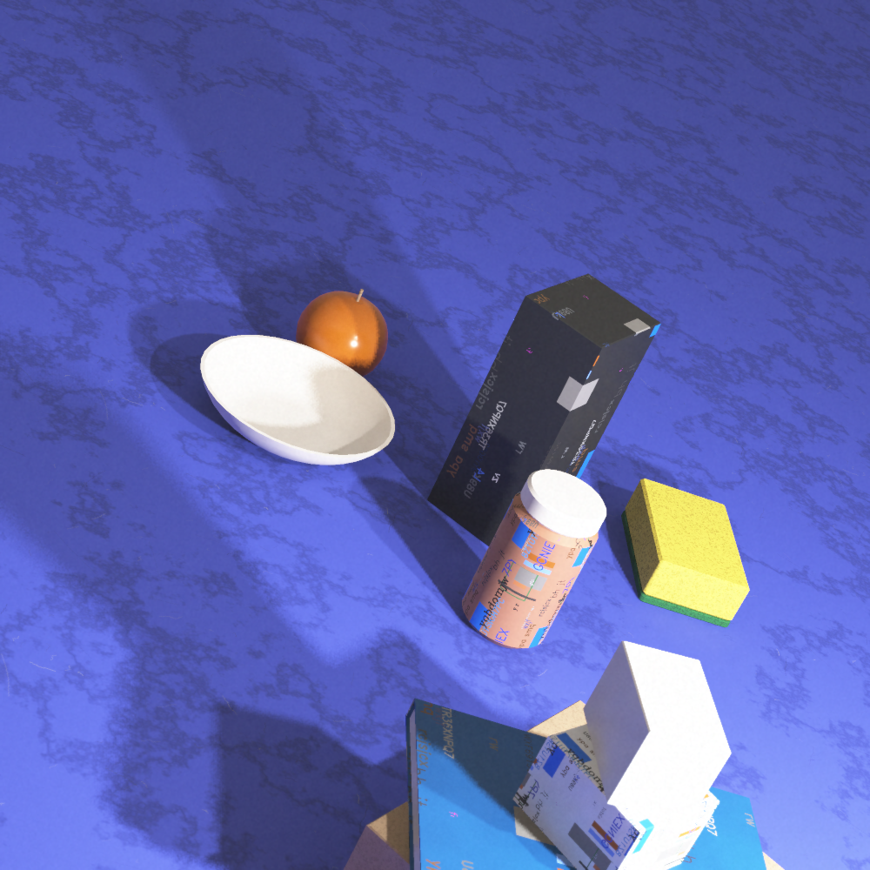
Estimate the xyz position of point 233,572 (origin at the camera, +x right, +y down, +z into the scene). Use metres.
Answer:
(-0.128, 0.087, 1.251)

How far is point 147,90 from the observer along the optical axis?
1.82 m

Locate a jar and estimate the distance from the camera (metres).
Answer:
(534, 559), 1.258 metres

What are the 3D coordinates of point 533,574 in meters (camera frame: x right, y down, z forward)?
(0.063, 0.089, 1.263)

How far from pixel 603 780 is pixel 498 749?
0.09 meters

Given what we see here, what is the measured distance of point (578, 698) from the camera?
1.28 m

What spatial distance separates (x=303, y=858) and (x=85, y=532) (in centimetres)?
27.5

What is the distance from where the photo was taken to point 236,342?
143.6 cm

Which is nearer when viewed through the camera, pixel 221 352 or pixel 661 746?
pixel 661 746

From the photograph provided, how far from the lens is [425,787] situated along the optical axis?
1.00 metres

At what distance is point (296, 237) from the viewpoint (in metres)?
1.69

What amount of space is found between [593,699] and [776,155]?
1.50 meters

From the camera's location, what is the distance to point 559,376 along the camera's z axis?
133.0cm

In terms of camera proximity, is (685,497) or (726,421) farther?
(726,421)

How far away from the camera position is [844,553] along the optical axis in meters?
1.60

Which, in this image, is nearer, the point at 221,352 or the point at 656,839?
the point at 656,839

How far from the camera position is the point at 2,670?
1.09m

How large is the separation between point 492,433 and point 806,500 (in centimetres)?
39.7
